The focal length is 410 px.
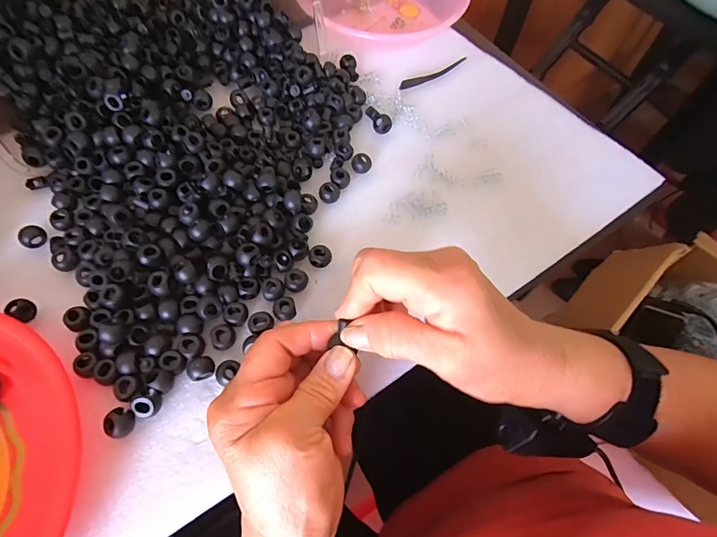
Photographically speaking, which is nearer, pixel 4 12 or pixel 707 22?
pixel 4 12

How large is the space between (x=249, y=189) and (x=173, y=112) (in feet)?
0.39

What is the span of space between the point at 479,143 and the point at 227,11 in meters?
0.28

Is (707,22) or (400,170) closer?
(400,170)

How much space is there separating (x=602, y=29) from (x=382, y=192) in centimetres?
135.1

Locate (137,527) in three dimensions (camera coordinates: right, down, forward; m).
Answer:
(-0.130, 0.152, 0.242)

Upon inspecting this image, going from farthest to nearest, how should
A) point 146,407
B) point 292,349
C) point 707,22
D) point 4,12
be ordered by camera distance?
point 707,22 → point 4,12 → point 146,407 → point 292,349

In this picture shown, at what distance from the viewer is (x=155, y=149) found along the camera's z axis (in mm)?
339

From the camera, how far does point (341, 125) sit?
38.5 cm

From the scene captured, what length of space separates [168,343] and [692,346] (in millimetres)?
625

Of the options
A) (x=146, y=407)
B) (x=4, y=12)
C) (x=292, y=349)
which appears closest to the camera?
(x=292, y=349)

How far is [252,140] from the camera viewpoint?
37.2 centimetres

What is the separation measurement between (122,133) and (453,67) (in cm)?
32.7

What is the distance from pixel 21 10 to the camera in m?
0.35

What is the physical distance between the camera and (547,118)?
0.40m

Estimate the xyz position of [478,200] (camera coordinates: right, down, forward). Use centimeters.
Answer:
(10.6, -6.0, 36.3)

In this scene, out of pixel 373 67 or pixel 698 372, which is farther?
pixel 373 67

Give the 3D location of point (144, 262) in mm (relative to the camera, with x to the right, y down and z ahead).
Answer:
(-156, -4, 299)

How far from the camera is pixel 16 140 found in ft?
1.12

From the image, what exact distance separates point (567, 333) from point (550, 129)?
0.762ft

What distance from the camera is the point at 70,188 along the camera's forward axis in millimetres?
338

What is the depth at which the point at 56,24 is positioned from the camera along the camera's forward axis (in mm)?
354

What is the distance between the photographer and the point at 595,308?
56.4 cm
